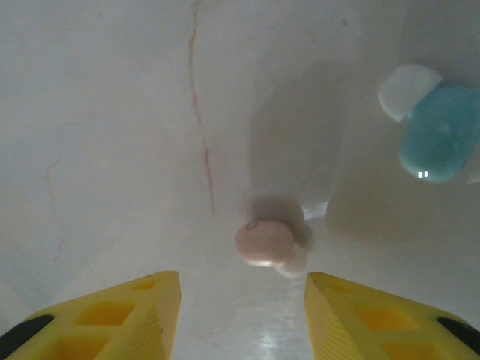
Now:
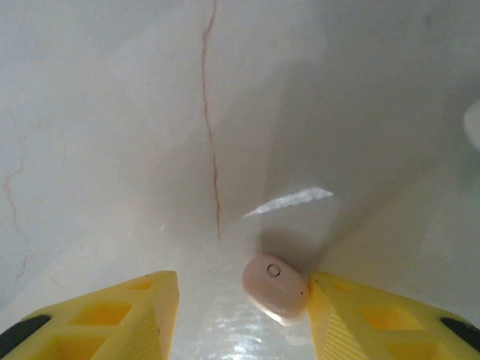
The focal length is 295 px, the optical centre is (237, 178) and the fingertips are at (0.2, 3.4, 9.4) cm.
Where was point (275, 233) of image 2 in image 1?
[261, 197]
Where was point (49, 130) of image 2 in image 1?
[80, 126]
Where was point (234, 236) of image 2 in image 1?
[226, 206]
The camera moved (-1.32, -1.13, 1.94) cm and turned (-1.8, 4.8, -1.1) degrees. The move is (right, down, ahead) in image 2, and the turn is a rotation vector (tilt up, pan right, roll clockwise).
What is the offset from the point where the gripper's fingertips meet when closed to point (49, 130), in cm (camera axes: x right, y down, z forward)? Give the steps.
Same point in image 1: (80, 126)
Lens distortion: small
Corrected for the turn = (80, 126) rotated by (1.8, -4.8, 1.1) degrees = (47, 110)
Parallax in y = 110 - 130 = -20 px
Pixels from centre = 110 - 178 = -68 px
Depth = (focal length × move down - pixels from centre × move ahead) / parallax = (295 × (-1.13) - (-68) × 1.94) / (-20) = (-333.35 - (-131.92)) / (-20) = -201.43 / (-20) = 10.1 cm
Right of the camera = (x - centre x) × depth / focal length = (49 - 237) × 10.1 / 295 = -6.4 cm
Down from the camera = (y - centre y) × depth / focal length = (130 - 178) × 10.1 / 295 = -1.6 cm
Offset = (right, down, depth) - fingertips = (-6.4, -1.6, 10.1) - (0.2, 3.4, 9.4) = (-6.6, -5.0, 0.7) cm
Between the fingers? no
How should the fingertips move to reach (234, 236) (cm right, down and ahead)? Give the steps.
Same point in image 1: (226, 206)
Lens distortion: small
Corrected for the turn = (226, 206) rotated by (1.8, -4.8, 1.1) degrees = (201, 196)
Parallax in y = 196 - 236 = -40 px
Pixels from centre = 196 - 178 = 18 px
Depth = (focal length × move down - pixels from centre × move ahead) / parallax = (295 × (-1.13) - 18 × 1.94) / (-40) = (-333.35 - 34.92) / (-40) = -368.27 / (-40) = 9.2 cm
Right of the camera = (x - centre x) × depth / focal length = (234 - 237) × 9.2 / 295 = -0.1 cm
Down from the camera = (y - centre y) × depth / focal length = (236 - 178) × 9.2 / 295 = 1.8 cm
Offset = (right, down, depth) - fingertips = (-0.1, 1.8, 9.2) - (0.2, 3.4, 9.4) = (-0.3, -1.6, -0.2) cm
Between the fingers? maybe
